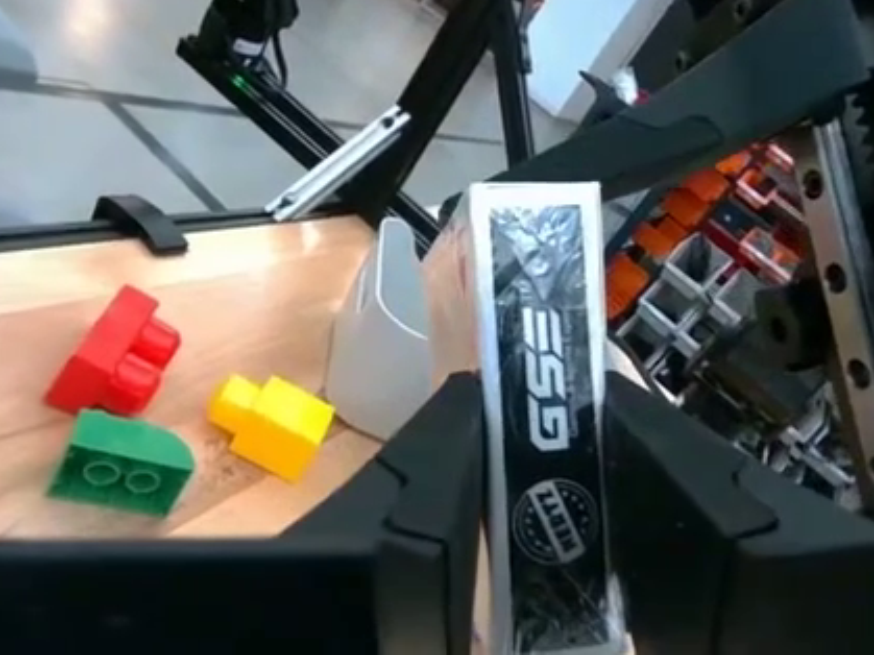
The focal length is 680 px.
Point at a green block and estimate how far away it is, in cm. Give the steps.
Location: (128, 464)
Edges: (67, 451), (186, 482)
Size in the image = √((186 - 67)² + (482 - 451)²) = 123 px
Physical size ≈ 4.6 cm
Distance from the camera = focal length × physical size / size in the image = 680 × 4.6 / 123 = 25.4 cm
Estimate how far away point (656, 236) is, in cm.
251.2
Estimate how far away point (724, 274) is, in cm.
208.7
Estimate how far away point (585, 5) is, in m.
4.92
